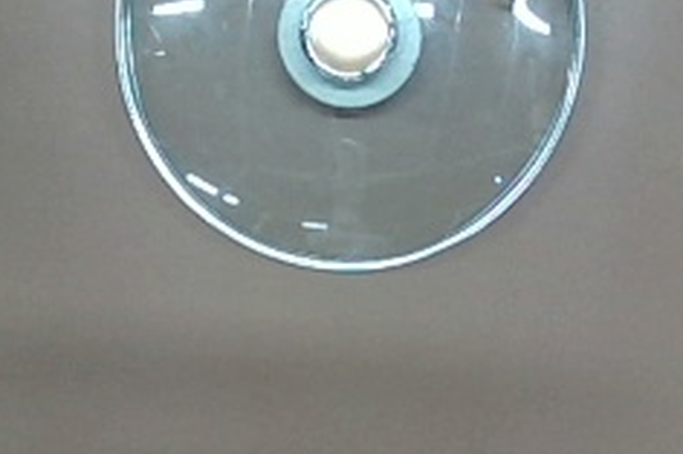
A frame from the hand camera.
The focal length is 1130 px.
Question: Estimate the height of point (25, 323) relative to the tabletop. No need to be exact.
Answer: 0 millimeters

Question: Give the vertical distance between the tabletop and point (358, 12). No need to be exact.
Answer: 59 millimeters

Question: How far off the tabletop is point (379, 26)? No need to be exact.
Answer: 56 millimeters

